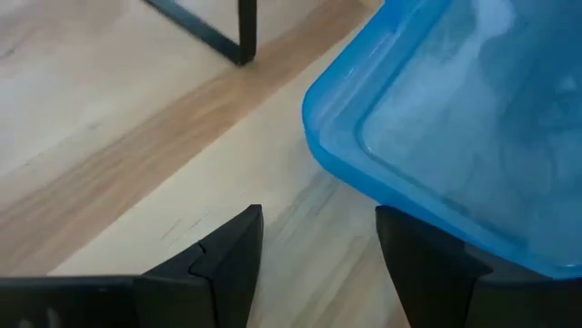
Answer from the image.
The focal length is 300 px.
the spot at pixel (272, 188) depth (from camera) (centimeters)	12.3
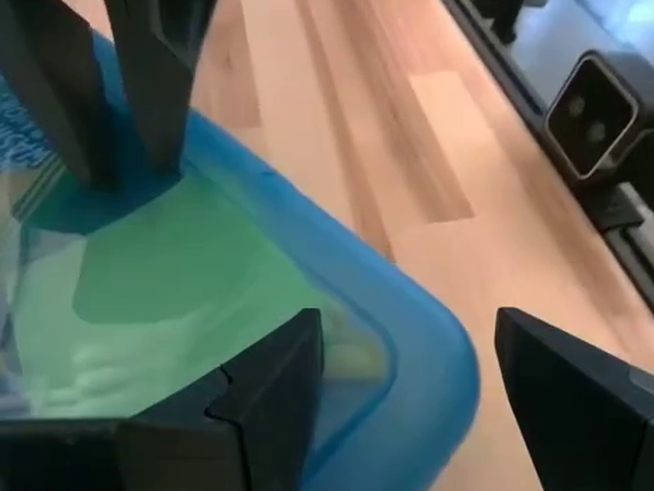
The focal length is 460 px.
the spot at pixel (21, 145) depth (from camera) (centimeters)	16.2
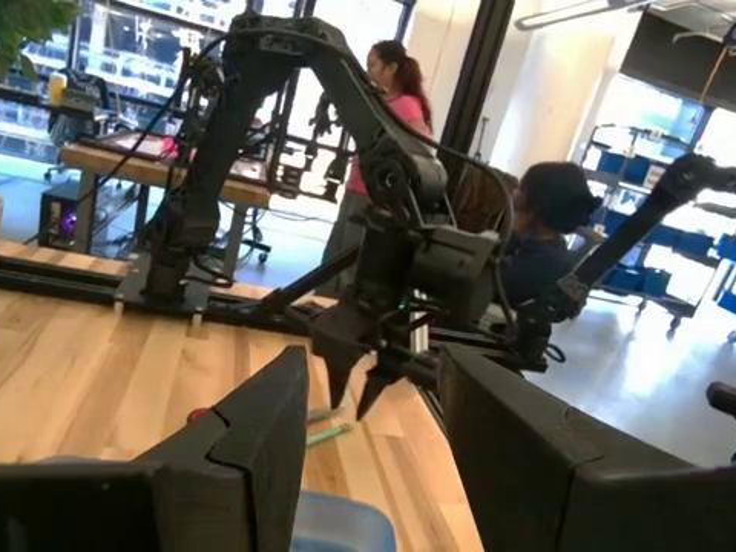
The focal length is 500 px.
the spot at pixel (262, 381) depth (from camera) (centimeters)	8.4
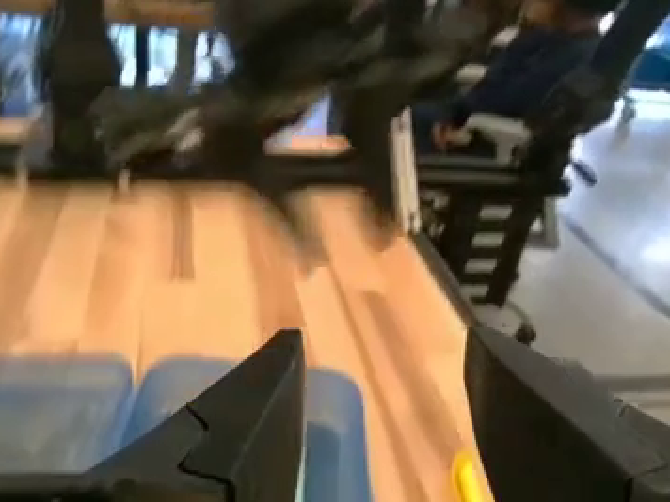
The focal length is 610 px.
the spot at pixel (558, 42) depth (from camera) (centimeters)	149.9
